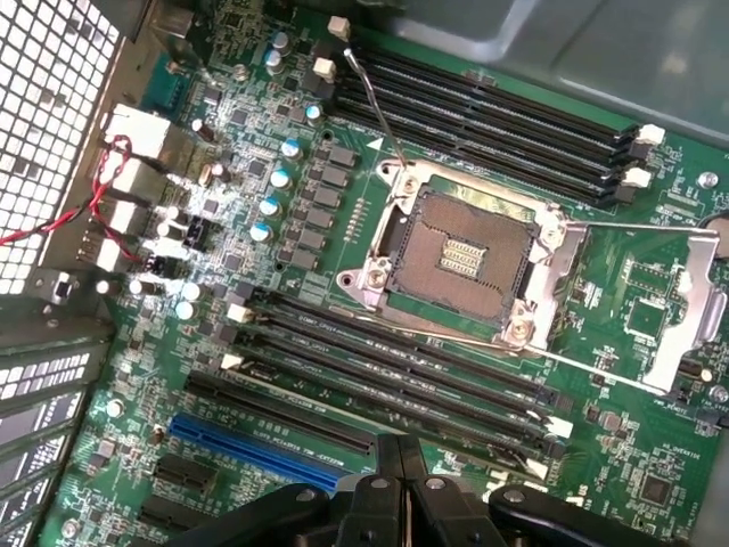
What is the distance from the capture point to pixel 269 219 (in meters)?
0.216

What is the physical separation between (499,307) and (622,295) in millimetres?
60

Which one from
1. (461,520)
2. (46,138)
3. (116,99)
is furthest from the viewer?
(116,99)

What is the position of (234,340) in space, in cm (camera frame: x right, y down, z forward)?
(-5.6, 2.7, 19.4)

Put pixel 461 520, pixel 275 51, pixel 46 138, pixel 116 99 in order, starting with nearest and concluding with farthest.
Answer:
pixel 461 520
pixel 46 138
pixel 116 99
pixel 275 51

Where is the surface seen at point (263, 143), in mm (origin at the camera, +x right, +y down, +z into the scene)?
(-49, -66, 217)

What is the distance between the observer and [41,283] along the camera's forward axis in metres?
0.184

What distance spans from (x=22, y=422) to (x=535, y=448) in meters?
0.214

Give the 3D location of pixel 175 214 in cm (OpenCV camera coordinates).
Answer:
(-8.6, -2.9, 20.5)

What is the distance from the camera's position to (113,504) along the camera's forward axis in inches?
8.28

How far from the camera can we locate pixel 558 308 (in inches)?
8.07

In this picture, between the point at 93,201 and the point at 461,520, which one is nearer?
the point at 461,520

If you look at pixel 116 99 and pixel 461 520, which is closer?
pixel 461 520

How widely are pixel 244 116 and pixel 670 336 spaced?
20.4 cm

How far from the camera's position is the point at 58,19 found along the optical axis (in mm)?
150

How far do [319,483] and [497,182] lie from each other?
0.163 m

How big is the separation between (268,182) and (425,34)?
105 millimetres

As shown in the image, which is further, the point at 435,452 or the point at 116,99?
the point at 435,452

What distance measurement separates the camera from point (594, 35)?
17.7 centimetres

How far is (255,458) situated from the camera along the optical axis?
0.659 feet

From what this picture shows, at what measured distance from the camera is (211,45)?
21.8cm

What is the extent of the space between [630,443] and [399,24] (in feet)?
0.750

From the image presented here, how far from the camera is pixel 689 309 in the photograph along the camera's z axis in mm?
156
